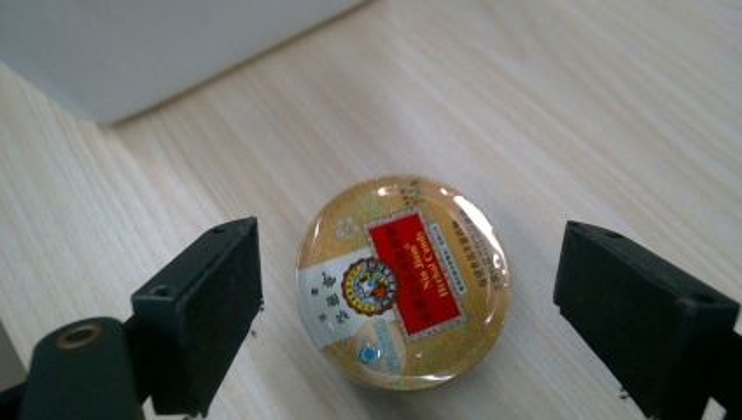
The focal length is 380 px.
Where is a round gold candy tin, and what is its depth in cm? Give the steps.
Location: (403, 275)
Endpoints: (402, 175), (402, 389)
Apparent size = 389 - 175 = 214 px
Physical size ≈ 6.8 cm
Depth = focal length × physical size / apparent size = 380 × 6.8 / 214 = 12.1 cm
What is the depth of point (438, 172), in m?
0.161
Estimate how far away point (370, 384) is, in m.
0.111
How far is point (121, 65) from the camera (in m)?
0.136
